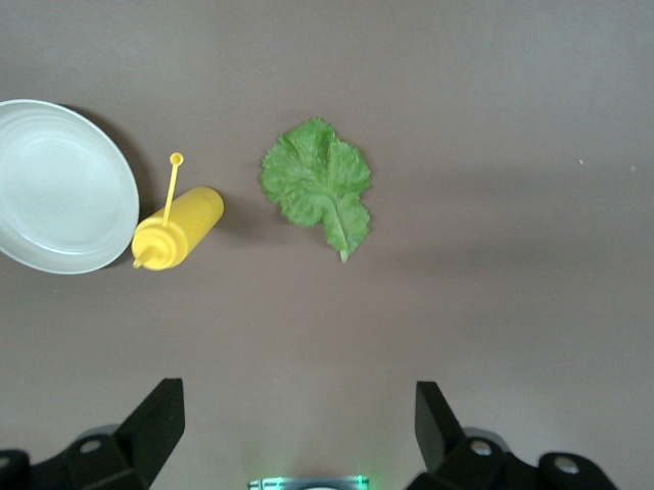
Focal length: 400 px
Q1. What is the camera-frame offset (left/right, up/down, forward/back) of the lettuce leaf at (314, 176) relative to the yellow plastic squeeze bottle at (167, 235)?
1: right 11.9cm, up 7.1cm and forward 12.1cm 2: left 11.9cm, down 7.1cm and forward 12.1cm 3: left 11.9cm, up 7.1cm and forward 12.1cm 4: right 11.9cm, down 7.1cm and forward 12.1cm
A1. 1: right 11.9cm, up 7.1cm and forward 12.1cm

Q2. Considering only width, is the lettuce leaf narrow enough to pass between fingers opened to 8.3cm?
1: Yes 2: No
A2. 2: No

